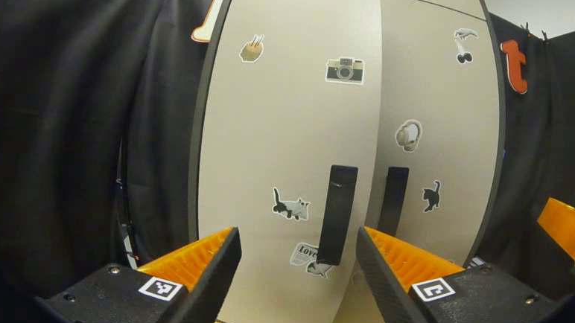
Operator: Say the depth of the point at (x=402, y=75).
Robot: Estimated at 30.8cm.
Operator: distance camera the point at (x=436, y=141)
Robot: It's about 30.9cm away.
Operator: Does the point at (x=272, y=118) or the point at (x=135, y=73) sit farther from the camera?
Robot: That would be the point at (x=135, y=73).
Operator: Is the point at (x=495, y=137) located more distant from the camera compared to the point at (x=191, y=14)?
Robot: No
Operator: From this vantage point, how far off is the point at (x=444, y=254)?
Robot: The depth is 31.6cm.
